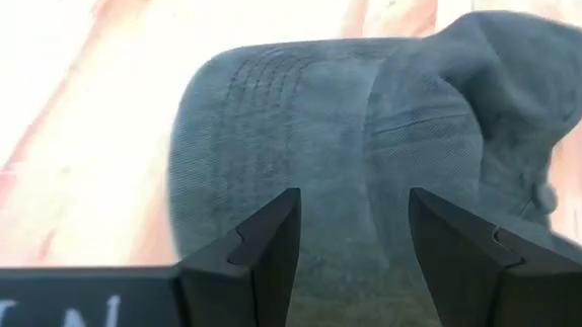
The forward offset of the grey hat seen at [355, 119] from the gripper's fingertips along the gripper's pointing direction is 37mm.
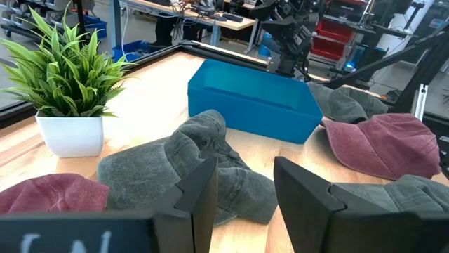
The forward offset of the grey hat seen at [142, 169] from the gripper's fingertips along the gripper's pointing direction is 142mm.
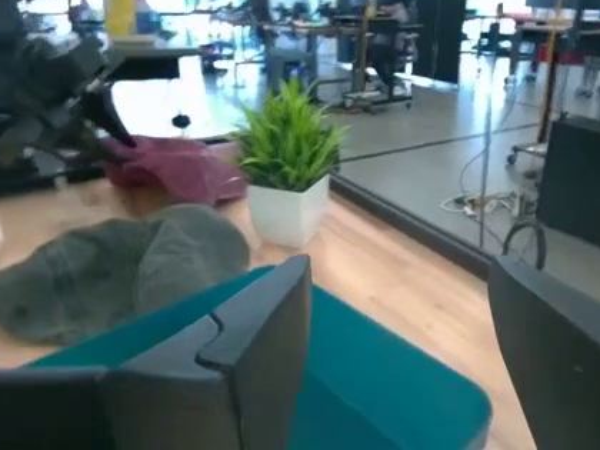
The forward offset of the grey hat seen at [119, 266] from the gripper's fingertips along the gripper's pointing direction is 249mm.
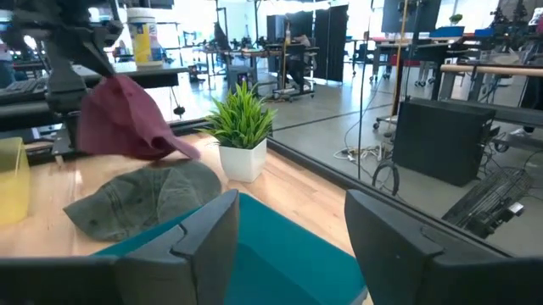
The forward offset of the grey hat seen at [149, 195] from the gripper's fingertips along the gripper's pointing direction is 259mm.
